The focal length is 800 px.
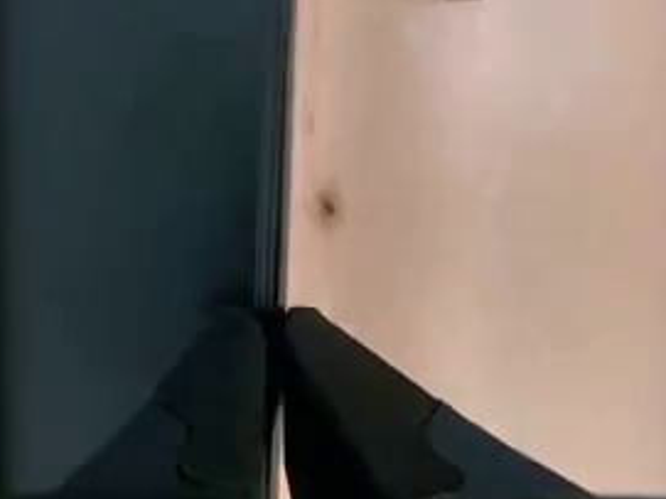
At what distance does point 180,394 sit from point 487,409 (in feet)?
0.551

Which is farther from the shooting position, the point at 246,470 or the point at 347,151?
the point at 347,151

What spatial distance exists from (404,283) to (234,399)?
0.524 feet

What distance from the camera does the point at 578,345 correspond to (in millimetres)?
226

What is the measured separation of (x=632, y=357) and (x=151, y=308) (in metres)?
0.145

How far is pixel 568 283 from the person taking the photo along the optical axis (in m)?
0.225

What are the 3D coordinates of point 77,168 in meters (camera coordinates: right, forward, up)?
(-0.043, 0.127, 0.013)

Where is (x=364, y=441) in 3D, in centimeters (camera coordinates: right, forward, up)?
(0.2, 7.1, -1.6)

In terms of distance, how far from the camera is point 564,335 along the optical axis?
22.6cm

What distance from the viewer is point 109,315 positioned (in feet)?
0.421

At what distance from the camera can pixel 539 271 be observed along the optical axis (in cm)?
22.6

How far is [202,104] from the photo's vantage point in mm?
121

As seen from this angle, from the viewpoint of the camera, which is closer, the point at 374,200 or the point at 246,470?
the point at 246,470

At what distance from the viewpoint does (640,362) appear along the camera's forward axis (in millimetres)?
223

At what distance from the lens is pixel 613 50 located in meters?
0.217

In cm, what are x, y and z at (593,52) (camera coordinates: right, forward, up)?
(6.7, 21.8, 5.2)

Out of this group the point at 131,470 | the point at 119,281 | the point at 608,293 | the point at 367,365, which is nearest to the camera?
the point at 131,470

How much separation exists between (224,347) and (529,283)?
15.2 centimetres

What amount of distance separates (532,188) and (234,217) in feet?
0.405

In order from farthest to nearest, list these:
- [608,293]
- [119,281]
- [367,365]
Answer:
[608,293] → [119,281] → [367,365]

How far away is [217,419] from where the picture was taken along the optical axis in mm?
71

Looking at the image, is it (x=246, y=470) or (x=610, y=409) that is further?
(x=610, y=409)
